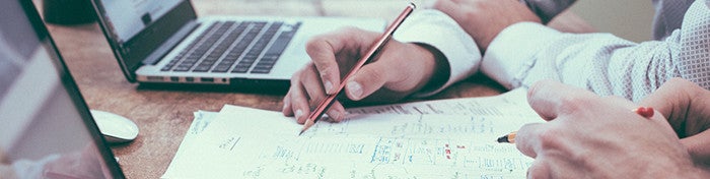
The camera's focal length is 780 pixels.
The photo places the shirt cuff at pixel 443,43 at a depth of 86.8 centimeters.
